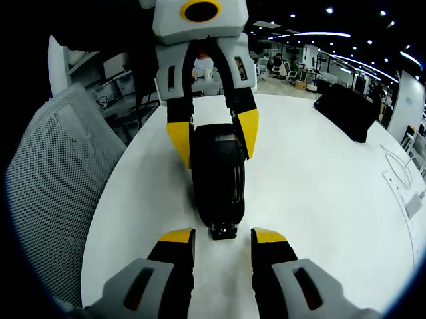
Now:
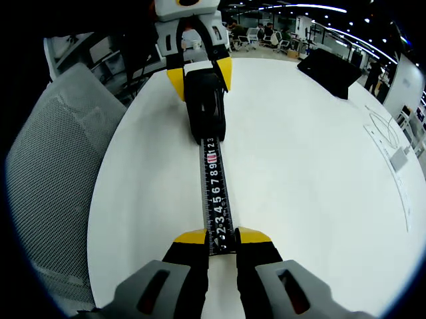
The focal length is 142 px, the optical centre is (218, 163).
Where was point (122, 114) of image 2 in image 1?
[121, 152]
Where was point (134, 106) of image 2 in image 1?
[134, 144]
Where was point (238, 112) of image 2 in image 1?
[256, 176]
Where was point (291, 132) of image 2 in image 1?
[315, 203]
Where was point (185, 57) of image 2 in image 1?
[194, 88]
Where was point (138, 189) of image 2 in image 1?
hidden
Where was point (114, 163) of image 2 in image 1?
[106, 220]
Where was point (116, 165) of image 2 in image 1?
[108, 223]
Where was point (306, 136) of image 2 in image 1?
[330, 206]
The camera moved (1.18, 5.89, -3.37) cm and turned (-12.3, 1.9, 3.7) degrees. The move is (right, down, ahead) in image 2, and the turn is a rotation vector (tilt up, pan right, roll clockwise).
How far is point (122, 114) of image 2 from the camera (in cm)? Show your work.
In image 1: (121, 152)
Lens distortion: too large to triangulate
Depth ≈ 27.9 cm
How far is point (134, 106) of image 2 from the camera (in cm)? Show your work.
In image 1: (134, 144)
Lens distortion: too large to triangulate
Depth ≈ 28.7 cm
